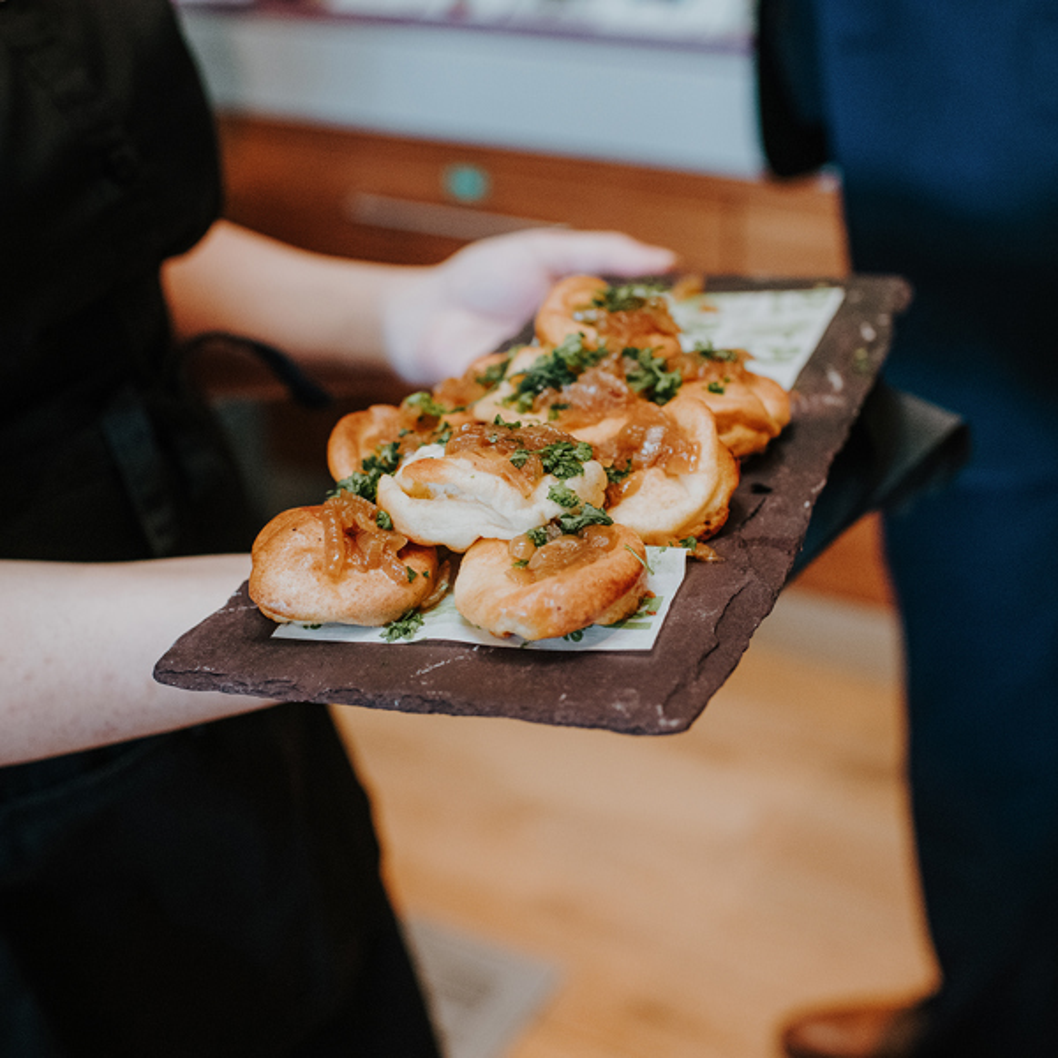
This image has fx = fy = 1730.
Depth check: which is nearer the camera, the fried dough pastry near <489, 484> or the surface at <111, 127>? fried dough pastry near <489, 484>
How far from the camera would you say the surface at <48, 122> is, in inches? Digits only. 28.3
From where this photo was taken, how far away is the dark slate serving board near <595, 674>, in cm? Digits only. 58.8
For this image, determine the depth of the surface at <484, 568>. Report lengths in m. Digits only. 0.621
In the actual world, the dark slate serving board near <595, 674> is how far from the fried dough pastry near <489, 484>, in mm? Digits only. 85
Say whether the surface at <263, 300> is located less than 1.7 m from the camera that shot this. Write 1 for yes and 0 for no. 1
